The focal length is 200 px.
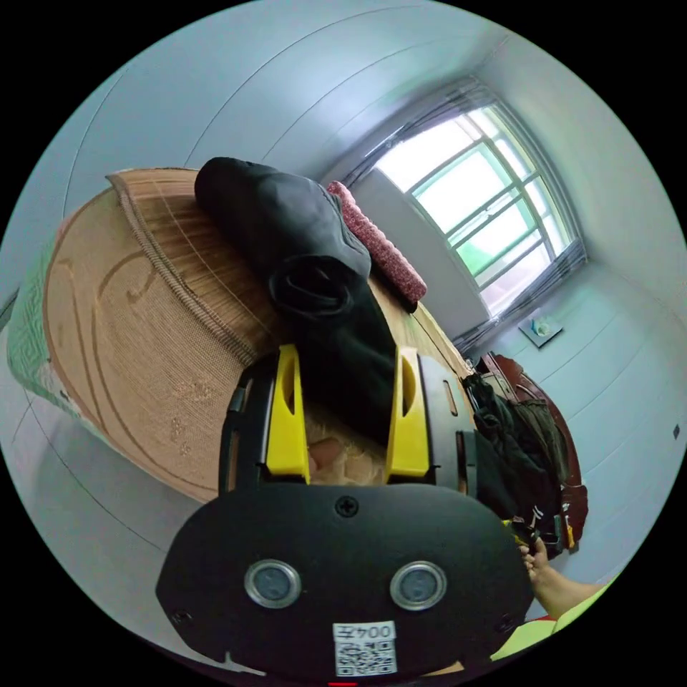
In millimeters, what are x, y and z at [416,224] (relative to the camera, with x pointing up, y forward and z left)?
(1627, 2213, -920)

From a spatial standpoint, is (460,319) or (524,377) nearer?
(524,377)

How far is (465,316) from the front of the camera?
270.2 cm

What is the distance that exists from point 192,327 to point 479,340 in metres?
3.530

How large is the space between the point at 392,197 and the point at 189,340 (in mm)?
2850

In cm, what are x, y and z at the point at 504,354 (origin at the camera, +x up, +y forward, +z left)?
(-5.9, 243.9, -235.8)

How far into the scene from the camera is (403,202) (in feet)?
6.897

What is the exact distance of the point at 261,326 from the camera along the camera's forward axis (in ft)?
0.652

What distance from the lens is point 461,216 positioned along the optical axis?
2103 mm

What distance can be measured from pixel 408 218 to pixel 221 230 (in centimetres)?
269.7

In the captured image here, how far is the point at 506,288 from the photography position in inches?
98.59

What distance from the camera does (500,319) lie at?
101.27 inches

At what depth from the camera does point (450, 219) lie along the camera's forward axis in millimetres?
2163

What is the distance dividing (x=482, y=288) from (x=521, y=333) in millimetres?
925

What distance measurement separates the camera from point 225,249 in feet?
0.668

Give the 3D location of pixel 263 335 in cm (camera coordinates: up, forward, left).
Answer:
(1.5, 19.4, 8.2)

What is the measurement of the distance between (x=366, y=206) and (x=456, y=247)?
1347 mm

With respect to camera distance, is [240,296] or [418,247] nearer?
[240,296]

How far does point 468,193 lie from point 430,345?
103.29 inches

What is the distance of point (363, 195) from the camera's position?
214.0 cm

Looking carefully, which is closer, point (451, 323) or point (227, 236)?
point (227, 236)

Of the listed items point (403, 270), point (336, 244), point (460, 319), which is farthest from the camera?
point (460, 319)

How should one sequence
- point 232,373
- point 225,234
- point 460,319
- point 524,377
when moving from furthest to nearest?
1. point 460,319
2. point 524,377
3. point 225,234
4. point 232,373
